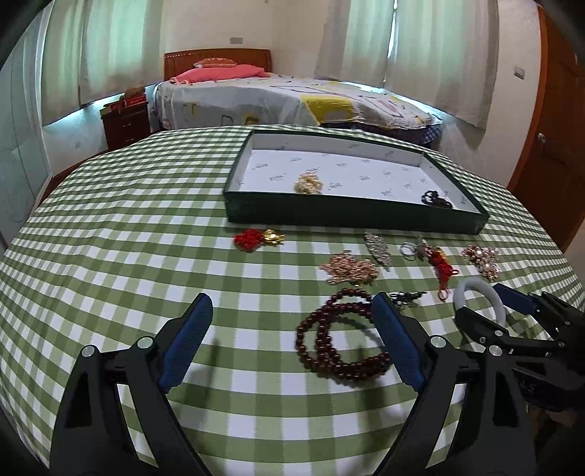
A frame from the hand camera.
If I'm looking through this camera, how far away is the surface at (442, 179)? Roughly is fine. 0.32 m
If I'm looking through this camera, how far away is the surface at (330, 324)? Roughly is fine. 0.14 m
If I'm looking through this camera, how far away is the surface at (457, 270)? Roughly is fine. 0.19 m
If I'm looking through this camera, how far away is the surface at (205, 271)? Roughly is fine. 0.17 m
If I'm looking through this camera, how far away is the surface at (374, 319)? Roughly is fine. 0.11 m
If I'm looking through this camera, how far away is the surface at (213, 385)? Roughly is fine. 0.10 m
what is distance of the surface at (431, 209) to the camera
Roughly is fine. 0.21 m
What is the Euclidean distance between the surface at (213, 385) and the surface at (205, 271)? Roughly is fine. 0.09 m
